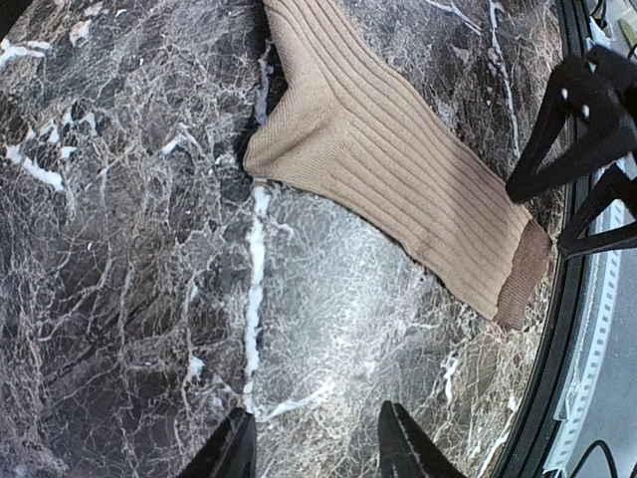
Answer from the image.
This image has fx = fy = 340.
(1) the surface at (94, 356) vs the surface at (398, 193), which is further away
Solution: The surface at (398, 193)
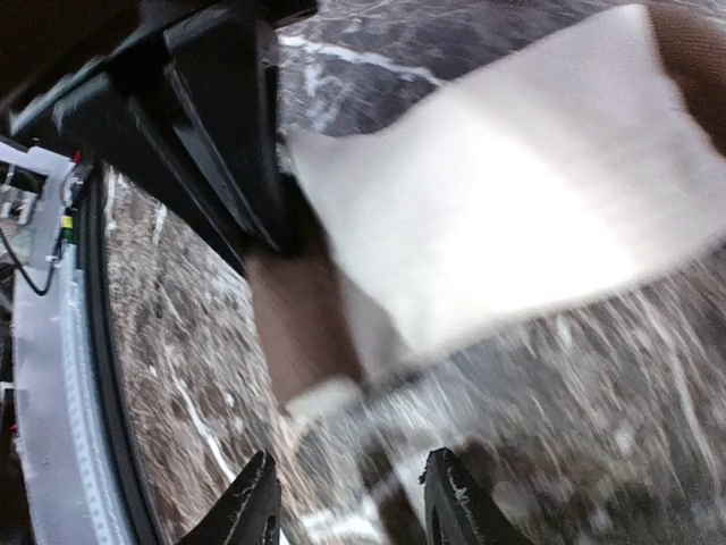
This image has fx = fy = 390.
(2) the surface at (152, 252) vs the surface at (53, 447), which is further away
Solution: The surface at (53, 447)
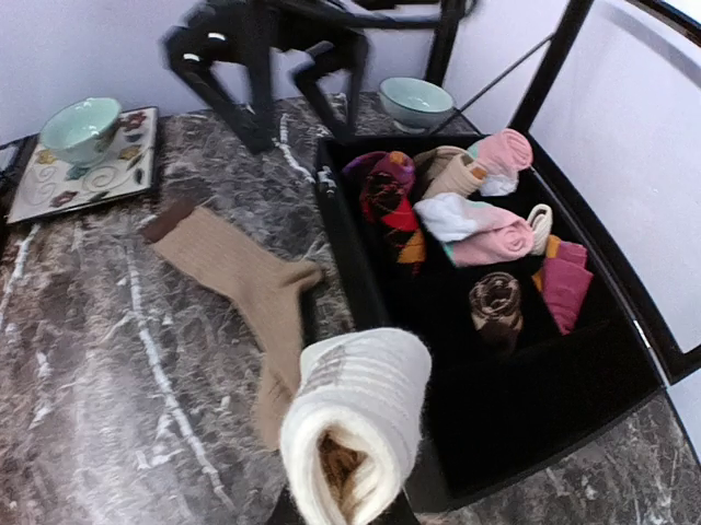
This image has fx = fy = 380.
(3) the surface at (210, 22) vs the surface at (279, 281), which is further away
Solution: The surface at (279, 281)
